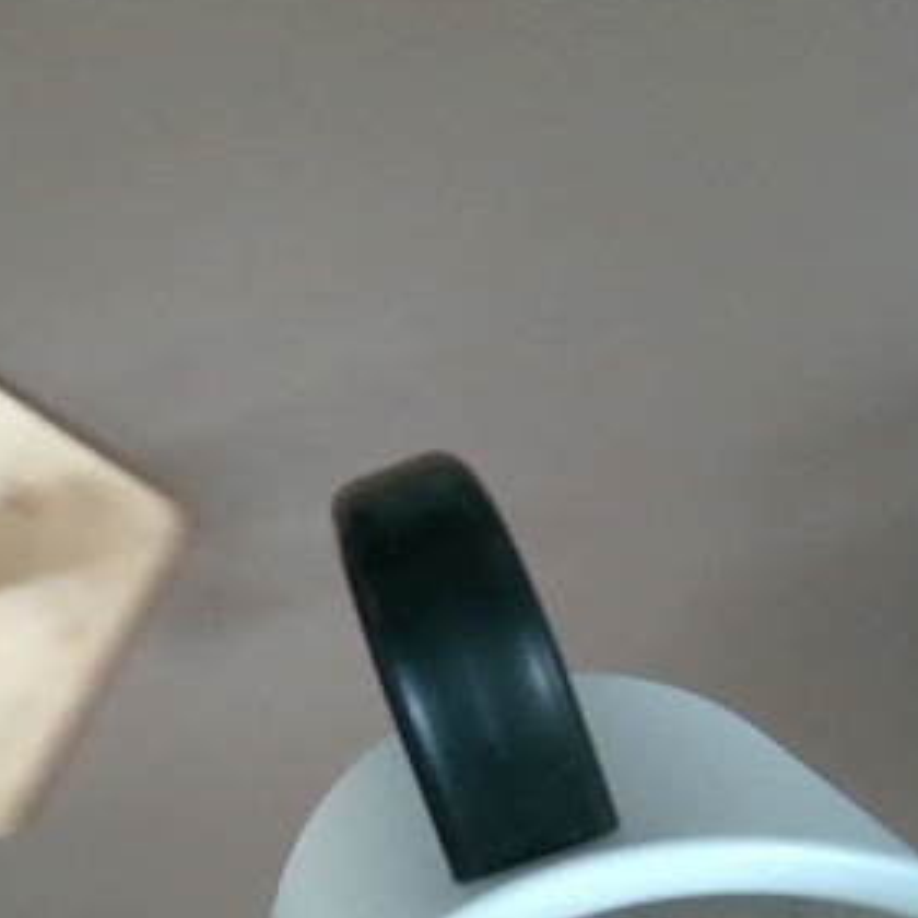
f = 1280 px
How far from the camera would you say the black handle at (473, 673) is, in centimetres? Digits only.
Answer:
10.9
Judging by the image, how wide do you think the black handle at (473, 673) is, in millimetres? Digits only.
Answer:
15
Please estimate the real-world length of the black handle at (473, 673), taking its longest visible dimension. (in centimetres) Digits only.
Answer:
3.7
